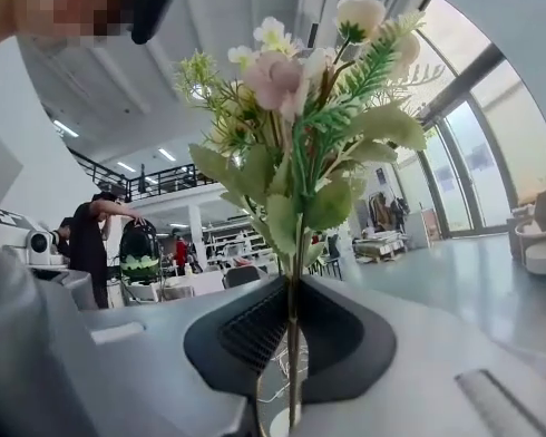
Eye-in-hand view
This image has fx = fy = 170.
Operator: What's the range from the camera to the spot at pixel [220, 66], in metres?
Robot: 3.70 m.
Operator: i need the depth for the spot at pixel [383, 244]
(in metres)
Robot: 2.91 m.
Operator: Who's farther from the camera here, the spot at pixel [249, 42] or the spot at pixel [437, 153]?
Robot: The spot at pixel [249, 42].
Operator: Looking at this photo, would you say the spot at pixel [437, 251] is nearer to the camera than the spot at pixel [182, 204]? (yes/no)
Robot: Yes.
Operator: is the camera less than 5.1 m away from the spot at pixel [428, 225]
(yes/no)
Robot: Yes.
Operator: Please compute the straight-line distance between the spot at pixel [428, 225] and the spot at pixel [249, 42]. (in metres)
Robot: 6.26 m.
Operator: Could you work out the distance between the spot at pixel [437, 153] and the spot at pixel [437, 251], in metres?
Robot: 1.92 m.
